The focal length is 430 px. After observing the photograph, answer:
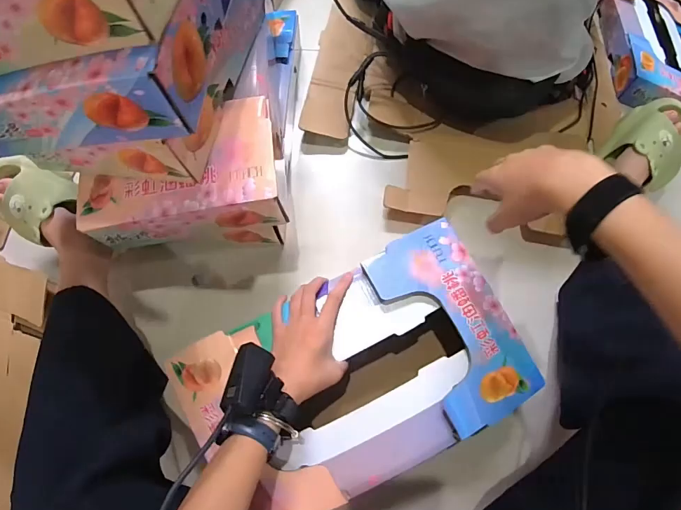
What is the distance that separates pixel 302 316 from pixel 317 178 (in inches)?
9.94

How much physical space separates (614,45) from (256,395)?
0.968 meters

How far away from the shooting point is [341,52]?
70.9 centimetres

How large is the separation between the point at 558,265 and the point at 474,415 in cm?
28.8

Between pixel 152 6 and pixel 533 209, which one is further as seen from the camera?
pixel 533 209

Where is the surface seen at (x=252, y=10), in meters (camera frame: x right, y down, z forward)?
(-0.113, -0.310, 0.476)

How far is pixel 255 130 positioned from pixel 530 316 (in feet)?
1.491

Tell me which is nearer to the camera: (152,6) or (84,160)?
(152,6)

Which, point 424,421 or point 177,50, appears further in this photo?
point 424,421

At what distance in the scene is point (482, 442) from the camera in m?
0.533

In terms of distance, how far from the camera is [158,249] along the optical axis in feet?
2.077

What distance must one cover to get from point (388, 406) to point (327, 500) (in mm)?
129

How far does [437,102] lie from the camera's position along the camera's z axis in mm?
648

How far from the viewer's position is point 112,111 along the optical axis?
0.292 meters

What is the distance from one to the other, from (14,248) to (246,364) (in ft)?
1.942

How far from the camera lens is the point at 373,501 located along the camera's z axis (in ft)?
1.677

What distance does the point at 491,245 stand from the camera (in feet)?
2.029

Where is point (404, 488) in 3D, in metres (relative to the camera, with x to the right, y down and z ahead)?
(0.086, 0.316, 0.516)

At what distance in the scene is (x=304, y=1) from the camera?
0.794 metres

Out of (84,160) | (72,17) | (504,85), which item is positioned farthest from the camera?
(504,85)

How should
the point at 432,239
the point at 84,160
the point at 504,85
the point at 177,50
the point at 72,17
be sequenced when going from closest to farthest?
the point at 72,17 → the point at 177,50 → the point at 84,160 → the point at 432,239 → the point at 504,85

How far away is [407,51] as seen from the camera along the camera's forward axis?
24.72 inches

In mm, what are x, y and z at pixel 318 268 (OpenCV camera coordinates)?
(-31, 19, 607)
